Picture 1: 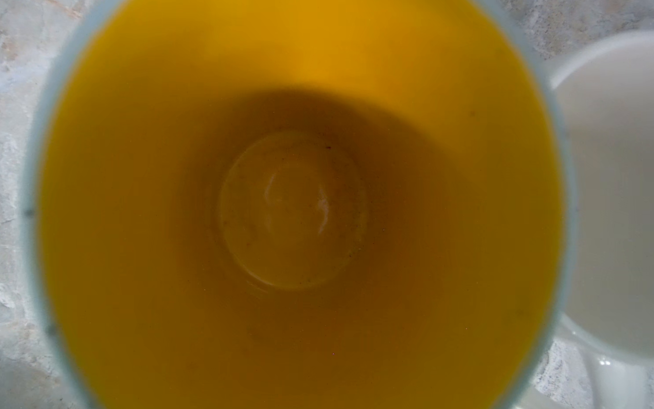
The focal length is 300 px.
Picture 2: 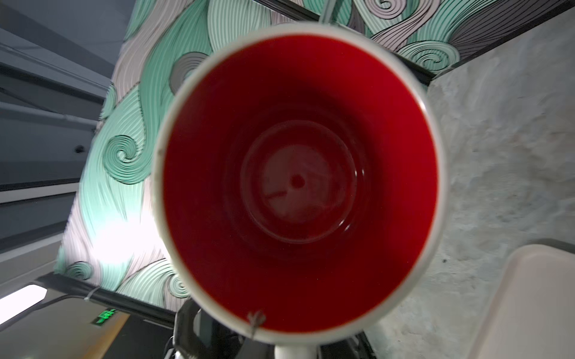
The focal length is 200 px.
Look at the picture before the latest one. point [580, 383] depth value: 0.180 m
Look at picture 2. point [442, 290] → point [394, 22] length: 0.615 m
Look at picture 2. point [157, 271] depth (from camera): 0.688 m
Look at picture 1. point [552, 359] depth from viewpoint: 0.177 m
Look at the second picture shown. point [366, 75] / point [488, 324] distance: 0.402 m
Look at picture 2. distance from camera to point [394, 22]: 0.551 m
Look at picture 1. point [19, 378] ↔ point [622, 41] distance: 0.271 m
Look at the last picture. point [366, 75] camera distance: 0.066 m
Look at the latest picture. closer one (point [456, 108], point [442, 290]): Point [442, 290]
